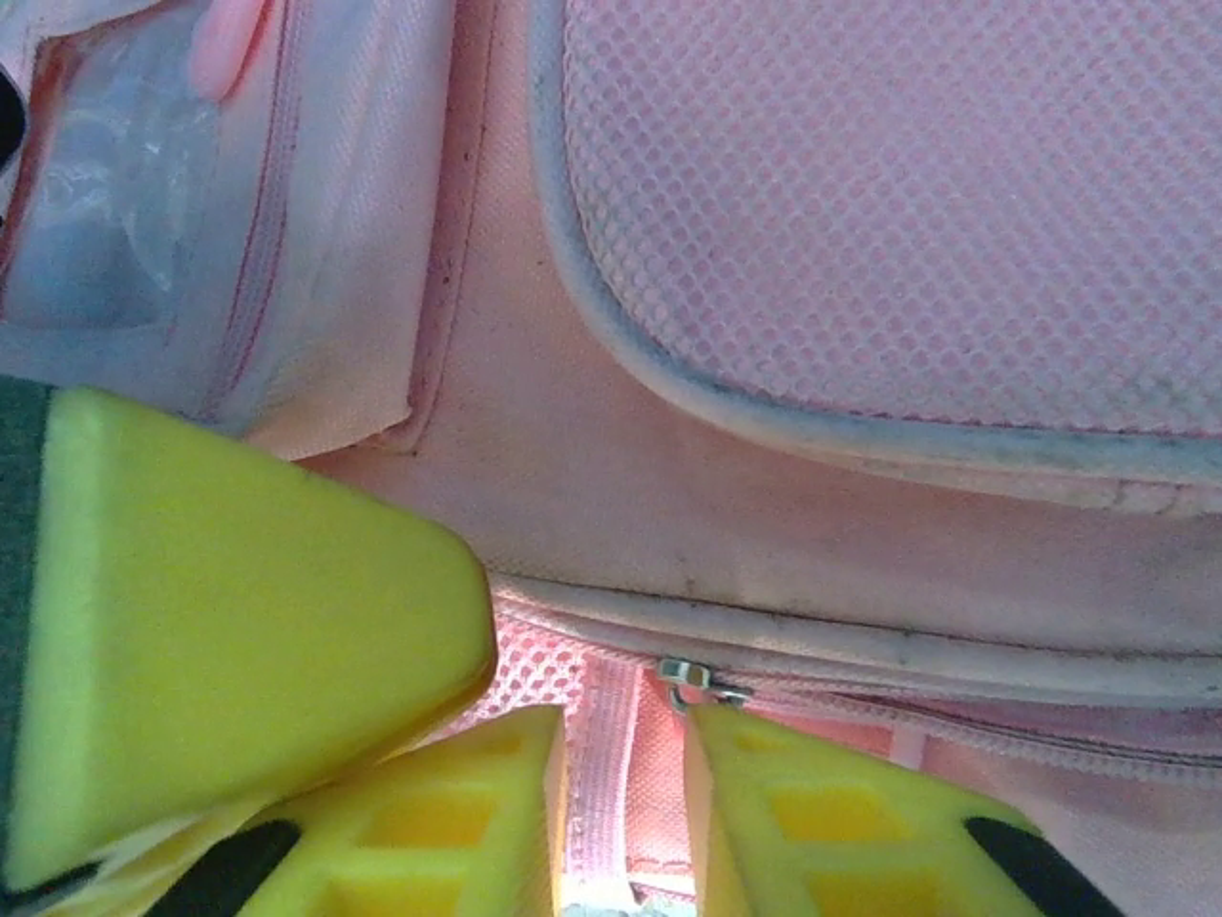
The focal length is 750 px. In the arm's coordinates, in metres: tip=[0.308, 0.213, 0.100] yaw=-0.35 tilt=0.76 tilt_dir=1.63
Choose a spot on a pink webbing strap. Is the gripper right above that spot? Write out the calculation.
Pink webbing strap: pixel (615, 765)
Going straight down, the gripper lands at: (682, 723)
Error right in the picture: about -0.011 m
Error up in the picture: about -0.007 m
Picture right, in the arm's axes = (cos(yaw), sin(yaw)) = (cos(-0.35), sin(-0.35)) = (0.939, -0.343)
Picture up, in the arm's axes = (-sin(yaw), cos(yaw)) = (0.343, 0.939)
Move = error right * picture right + error up * picture up = -0.011 * (0.939, -0.343) + (-0.007) * (0.343, 0.939) = (-0.013, -0.003) m
Goal = tip + move = (0.308, 0.213) + (-0.013, -0.003) = (0.295, 0.210) m
Length of the move = sqrt((-0.013)^2 + (-0.003)^2) = 0.013 m
Lined up (within 0.02 m)? 0.013 < 0.02, so yes
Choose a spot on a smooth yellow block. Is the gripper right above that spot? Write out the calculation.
Smooth yellow block: pixel (210, 612)
Going straight down, the gripper lands at: (682, 723)
Error right in the picture: about -0.013 m
Error up in the picture: about 0.015 m
Picture right, in the arm's axes = (cos(yaw), sin(yaw)) = (cos(-0.35), sin(-0.35)) = (0.939, -0.343)
Picture up, in the arm's axes = (-sin(yaw), cos(yaw)) = (0.343, 0.939)
Move = error right * picture right + error up * picture up = -0.013 * (0.939, -0.343) + 0.015 * (0.343, 0.939) = (-0.007, 0.019) m
Goal = tip + move = (0.308, 0.213) + (-0.007, 0.019) = (0.301, 0.232) m
Length of the move = sqrt((-0.007)^2 + 0.019^2) = 0.02025 m
Lined up (within 0.02 m)? 0.02025 >= 0.02, so no
